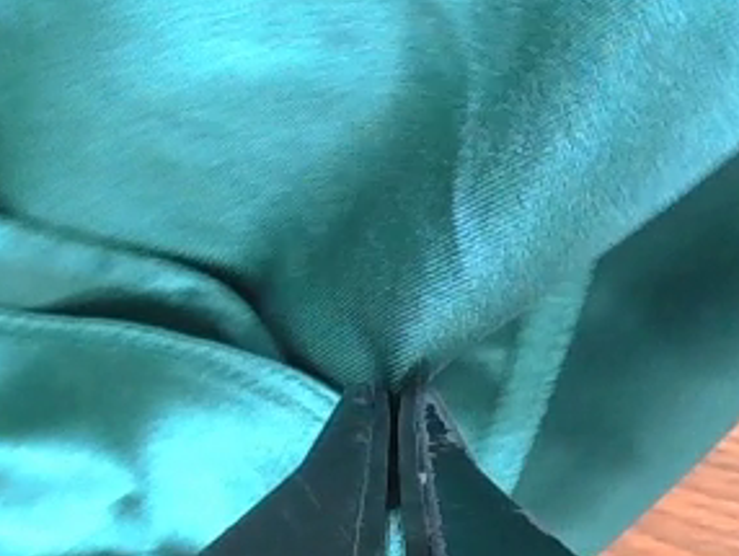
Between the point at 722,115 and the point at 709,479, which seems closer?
the point at 722,115

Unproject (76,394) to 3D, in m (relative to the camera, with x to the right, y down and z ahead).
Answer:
(-0.056, 0.022, 0.196)

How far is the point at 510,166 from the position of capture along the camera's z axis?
0.470 feet

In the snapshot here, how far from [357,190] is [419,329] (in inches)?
0.95

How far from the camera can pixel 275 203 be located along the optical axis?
0.166 meters

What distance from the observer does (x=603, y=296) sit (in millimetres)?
165

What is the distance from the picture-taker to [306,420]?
182 mm

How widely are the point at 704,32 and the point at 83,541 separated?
159 millimetres

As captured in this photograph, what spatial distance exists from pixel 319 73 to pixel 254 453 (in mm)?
76

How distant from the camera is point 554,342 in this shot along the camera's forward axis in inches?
6.66

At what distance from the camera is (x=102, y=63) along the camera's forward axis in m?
0.158

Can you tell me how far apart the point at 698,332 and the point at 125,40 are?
0.101 metres

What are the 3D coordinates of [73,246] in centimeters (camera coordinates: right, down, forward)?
(-5.1, -0.5, 17.7)

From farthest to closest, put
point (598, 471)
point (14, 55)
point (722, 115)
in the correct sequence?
point (598, 471), point (14, 55), point (722, 115)

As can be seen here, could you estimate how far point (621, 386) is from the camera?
17.3 centimetres

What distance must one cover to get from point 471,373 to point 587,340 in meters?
0.021

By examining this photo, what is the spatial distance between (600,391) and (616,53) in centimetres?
6.4

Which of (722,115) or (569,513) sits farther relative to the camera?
(569,513)

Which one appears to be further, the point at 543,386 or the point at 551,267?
the point at 543,386

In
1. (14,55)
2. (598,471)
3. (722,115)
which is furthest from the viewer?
(598,471)

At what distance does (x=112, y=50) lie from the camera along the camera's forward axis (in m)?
0.157

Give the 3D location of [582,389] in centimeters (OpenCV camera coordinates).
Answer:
(3.7, 1.9, 17.5)

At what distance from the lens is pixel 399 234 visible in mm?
154
